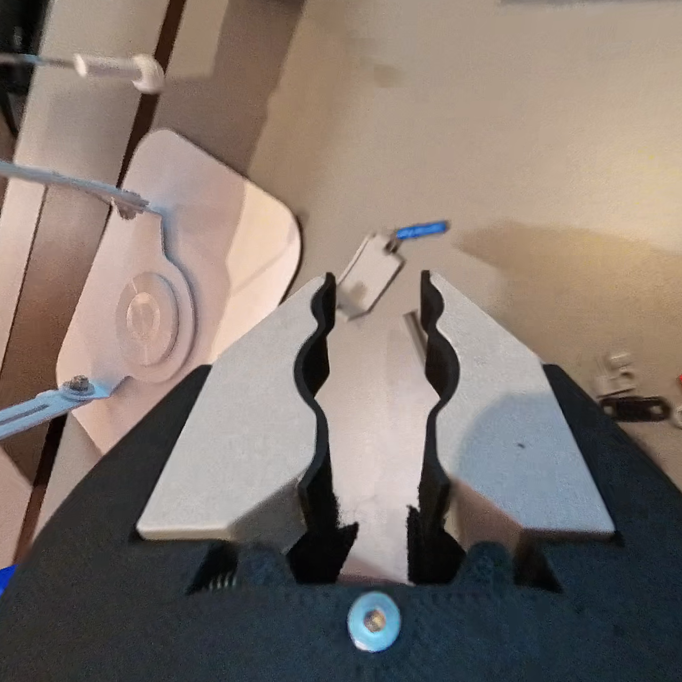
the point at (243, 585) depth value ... 0.058 meters
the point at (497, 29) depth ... 0.179 meters
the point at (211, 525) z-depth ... 0.066 meters
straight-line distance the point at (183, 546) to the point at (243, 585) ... 0.012 meters
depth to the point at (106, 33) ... 0.336 meters
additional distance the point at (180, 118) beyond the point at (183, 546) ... 0.227 meters
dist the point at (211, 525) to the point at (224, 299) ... 0.214 meters
